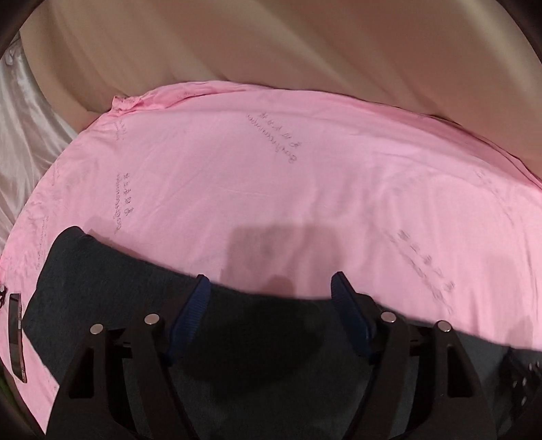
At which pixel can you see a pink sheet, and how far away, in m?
(305, 188), 0.204 m

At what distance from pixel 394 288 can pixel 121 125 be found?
1.757ft

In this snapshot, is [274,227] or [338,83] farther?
[338,83]

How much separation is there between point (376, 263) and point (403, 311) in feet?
0.157

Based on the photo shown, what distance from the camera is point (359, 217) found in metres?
0.182

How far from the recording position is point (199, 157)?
0.243 meters

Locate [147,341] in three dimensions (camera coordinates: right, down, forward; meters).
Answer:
(-0.044, 0.044, 0.057)

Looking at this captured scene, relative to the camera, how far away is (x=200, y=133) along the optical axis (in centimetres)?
27.0

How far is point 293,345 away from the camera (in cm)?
12.0

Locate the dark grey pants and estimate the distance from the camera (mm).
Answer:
(99,291), 131 mm

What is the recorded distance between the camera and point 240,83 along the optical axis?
29.4 centimetres

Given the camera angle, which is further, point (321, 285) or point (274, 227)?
point (274, 227)

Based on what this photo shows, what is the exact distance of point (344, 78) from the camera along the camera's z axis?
8.74 inches

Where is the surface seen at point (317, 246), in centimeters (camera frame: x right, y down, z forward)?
(3.8, 2.2, 17.1)

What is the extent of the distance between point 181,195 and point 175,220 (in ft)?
0.105

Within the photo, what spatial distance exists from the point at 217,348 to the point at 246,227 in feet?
0.343

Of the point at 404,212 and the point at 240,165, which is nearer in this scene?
the point at 404,212

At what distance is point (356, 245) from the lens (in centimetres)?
16.8

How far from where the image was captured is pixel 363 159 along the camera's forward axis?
0.724ft

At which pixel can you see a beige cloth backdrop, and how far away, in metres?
[305, 42], 0.188 metres
